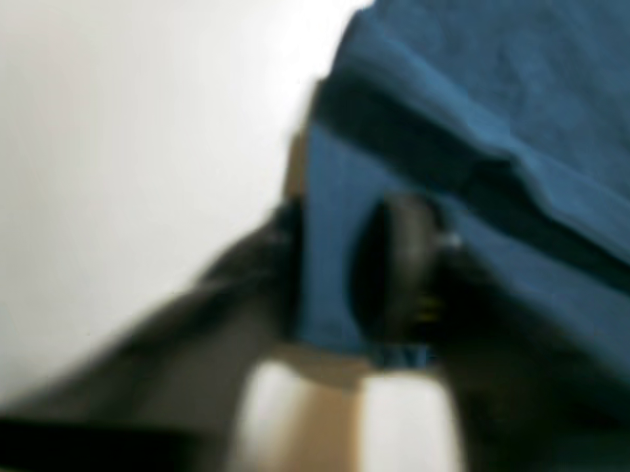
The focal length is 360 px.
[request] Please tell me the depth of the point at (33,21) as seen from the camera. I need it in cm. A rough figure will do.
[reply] 10 cm
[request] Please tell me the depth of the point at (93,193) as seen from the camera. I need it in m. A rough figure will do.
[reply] 0.11 m
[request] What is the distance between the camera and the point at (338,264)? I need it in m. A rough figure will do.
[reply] 0.11 m
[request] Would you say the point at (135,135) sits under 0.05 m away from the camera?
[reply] no
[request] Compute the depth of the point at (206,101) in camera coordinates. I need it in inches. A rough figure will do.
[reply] 4 in
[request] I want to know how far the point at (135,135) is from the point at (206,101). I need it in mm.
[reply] 22 mm
